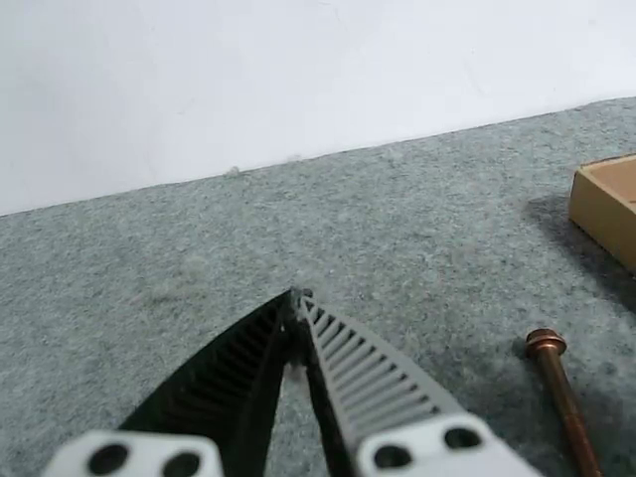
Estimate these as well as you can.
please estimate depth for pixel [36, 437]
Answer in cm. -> 24.7 centimeters
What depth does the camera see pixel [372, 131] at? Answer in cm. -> 47.1 centimeters
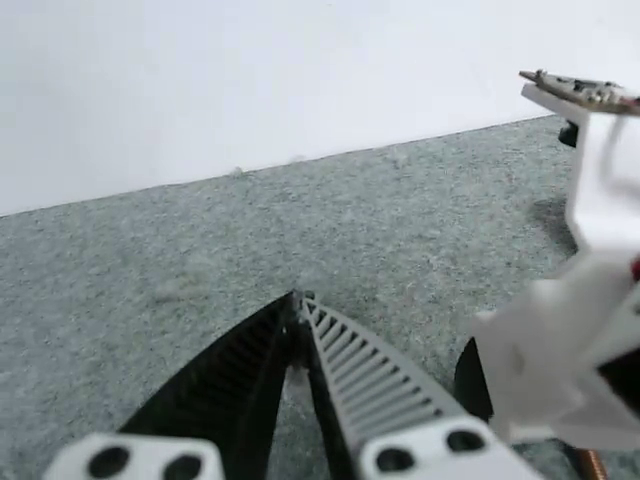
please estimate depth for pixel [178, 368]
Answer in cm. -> 27.4 centimeters
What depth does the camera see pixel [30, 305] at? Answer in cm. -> 34.2 centimeters
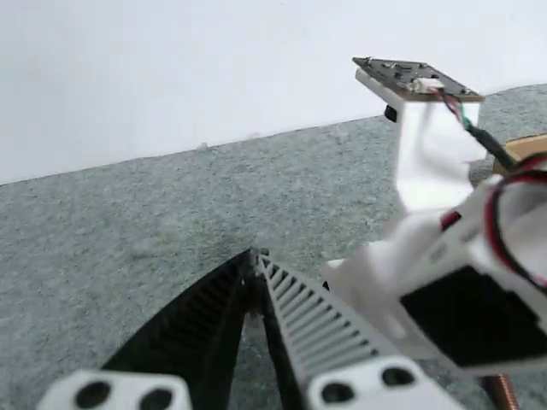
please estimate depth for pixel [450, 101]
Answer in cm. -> 13.6 centimeters
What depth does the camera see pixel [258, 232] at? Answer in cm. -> 33.0 centimeters
